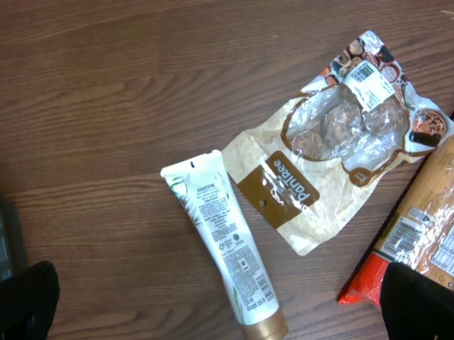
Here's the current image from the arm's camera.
(1) Is the packet at (306, 161) beyond where the jaws end up after a 9.7 cm advance along their pointing direction?
Solution: Yes.
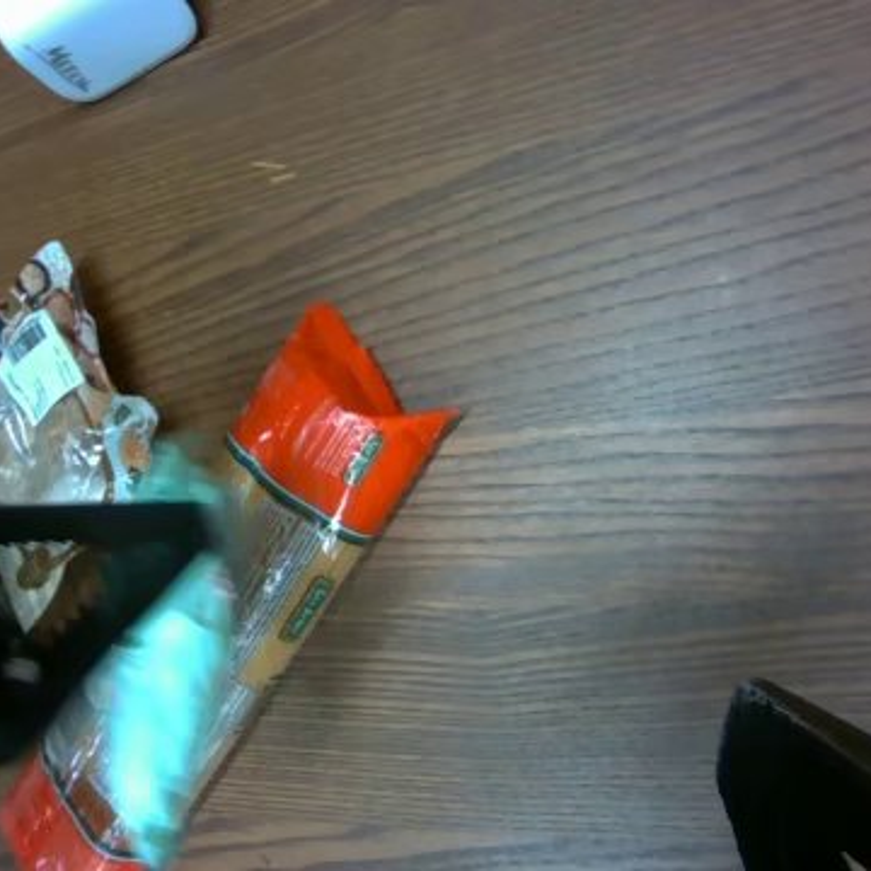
(2) Is the packet at (325, 456) beyond where the jaws end up after a 40 cm advance along their pointing direction?
Solution: No.
